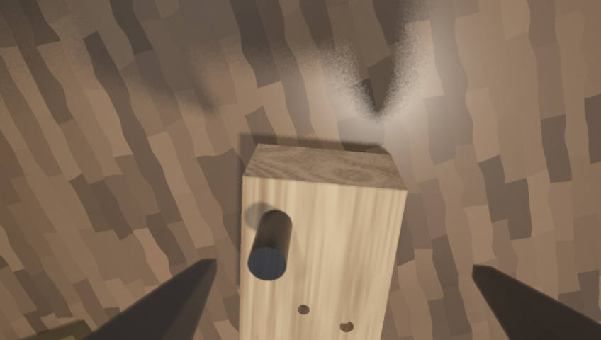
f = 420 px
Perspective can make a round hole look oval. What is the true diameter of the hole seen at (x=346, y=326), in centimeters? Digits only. 0.7
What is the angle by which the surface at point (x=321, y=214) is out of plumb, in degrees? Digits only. 90
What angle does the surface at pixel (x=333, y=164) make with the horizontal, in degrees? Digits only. 90
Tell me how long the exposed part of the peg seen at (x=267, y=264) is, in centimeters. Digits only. 2.9
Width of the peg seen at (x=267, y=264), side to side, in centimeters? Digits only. 1.4
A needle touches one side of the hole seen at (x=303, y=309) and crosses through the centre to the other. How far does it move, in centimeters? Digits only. 0.6
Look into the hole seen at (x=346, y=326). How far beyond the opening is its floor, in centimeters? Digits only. 0.6
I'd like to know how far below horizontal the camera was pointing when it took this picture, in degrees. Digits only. 69
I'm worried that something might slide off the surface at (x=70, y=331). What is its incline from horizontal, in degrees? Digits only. 90
